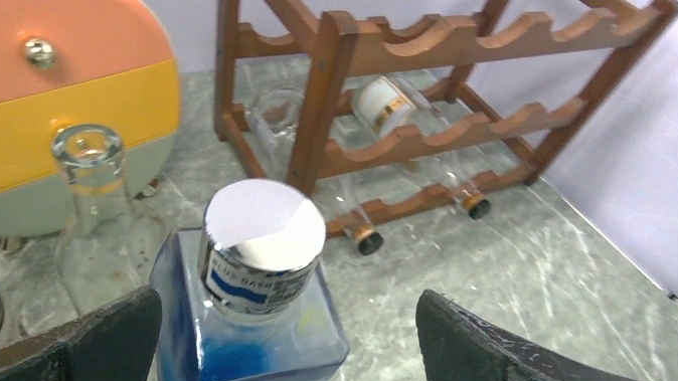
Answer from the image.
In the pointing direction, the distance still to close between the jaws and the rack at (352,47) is 0.216 m.
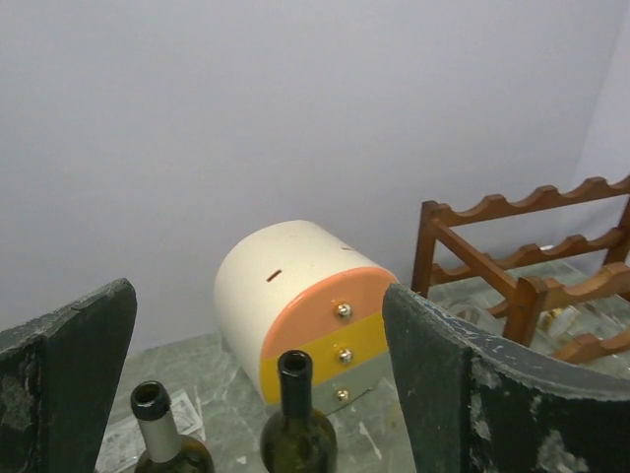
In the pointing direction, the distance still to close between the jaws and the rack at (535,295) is 0.162 m.
